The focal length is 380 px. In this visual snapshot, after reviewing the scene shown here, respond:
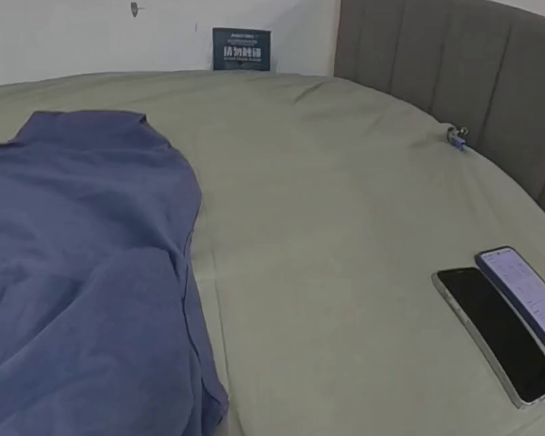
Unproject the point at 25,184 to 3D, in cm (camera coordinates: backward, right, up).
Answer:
(-34.2, -24.8, 4.8)

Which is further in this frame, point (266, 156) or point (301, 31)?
point (301, 31)

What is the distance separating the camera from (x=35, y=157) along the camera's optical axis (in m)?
0.39

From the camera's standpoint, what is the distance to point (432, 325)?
0.28 m

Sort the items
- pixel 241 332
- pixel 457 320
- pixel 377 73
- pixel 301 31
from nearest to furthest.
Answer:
pixel 241 332
pixel 457 320
pixel 377 73
pixel 301 31

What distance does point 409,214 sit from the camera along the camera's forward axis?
414 millimetres

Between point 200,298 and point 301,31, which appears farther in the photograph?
point 301,31

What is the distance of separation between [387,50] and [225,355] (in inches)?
34.41

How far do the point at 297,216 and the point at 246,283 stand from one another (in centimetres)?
10.9

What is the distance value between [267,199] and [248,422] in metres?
0.24

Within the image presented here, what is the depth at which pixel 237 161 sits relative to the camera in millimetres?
454

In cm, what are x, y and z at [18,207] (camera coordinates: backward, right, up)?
(-30.5, -23.1, 2.1)

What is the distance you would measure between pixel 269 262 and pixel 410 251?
143mm

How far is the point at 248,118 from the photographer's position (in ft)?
1.96

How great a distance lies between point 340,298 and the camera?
0.947ft

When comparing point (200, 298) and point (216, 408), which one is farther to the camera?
point (200, 298)

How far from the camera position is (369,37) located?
94.2 centimetres

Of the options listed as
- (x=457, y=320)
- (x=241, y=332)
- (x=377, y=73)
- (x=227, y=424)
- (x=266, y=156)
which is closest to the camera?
(x=227, y=424)

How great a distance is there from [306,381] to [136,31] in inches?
41.92

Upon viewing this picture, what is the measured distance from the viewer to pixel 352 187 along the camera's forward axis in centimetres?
44.2

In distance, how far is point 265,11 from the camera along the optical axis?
107.9 centimetres

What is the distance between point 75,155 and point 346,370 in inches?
14.16

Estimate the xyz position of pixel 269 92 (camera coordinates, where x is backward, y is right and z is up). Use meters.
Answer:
(-0.766, 0.006, 0.250)
